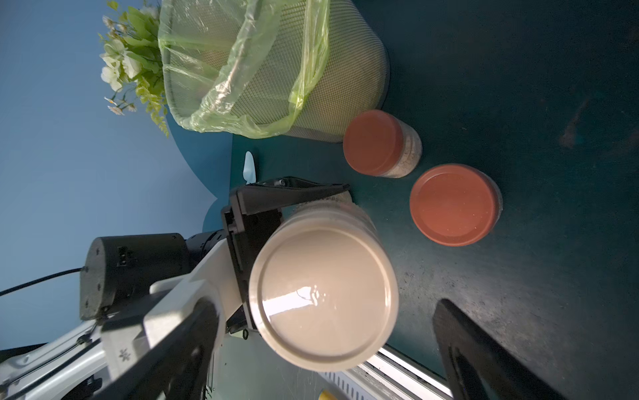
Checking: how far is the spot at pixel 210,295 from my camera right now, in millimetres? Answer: 123 mm
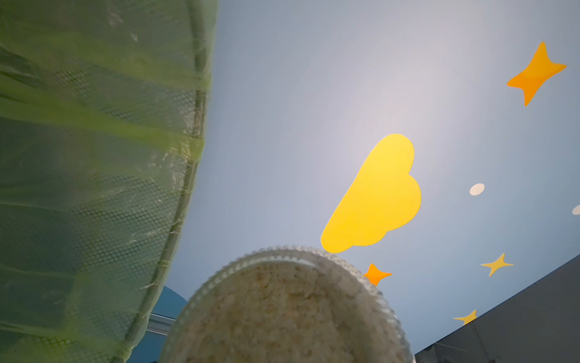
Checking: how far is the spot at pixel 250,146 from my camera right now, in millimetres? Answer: 407 mm
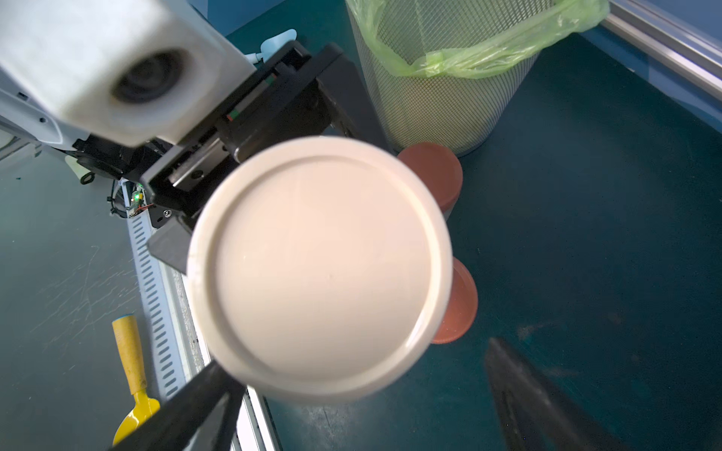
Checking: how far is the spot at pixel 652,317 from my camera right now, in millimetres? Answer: 311 mm
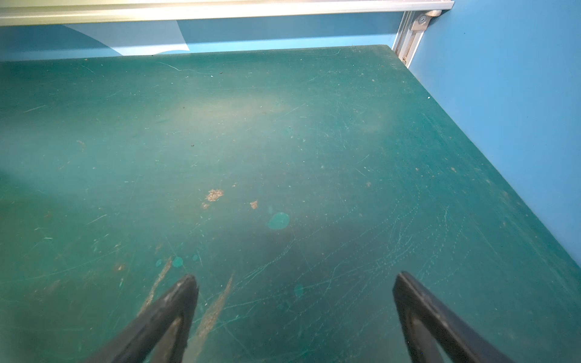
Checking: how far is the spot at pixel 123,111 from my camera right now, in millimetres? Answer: 273 mm
